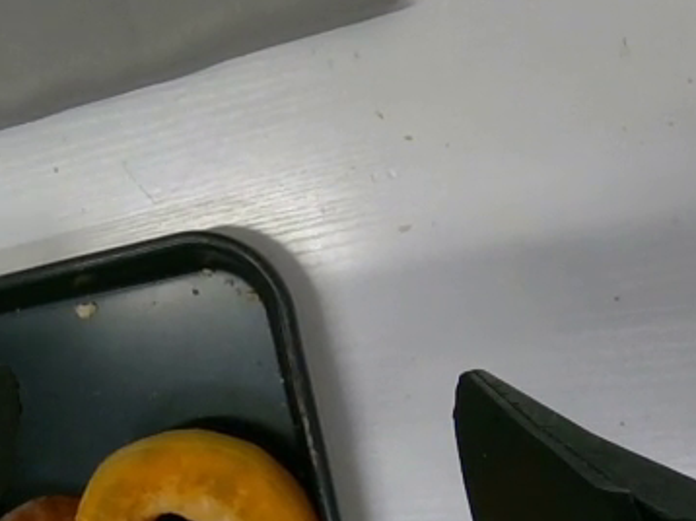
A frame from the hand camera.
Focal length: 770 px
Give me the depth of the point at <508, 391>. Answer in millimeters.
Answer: 132 mm.
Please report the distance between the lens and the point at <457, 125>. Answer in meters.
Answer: 0.289 m.
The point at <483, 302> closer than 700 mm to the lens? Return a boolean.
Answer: True
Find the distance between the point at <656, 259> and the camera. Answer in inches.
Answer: 11.1 in.
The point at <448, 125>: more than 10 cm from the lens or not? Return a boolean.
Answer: True
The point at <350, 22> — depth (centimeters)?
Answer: 28.9 cm.
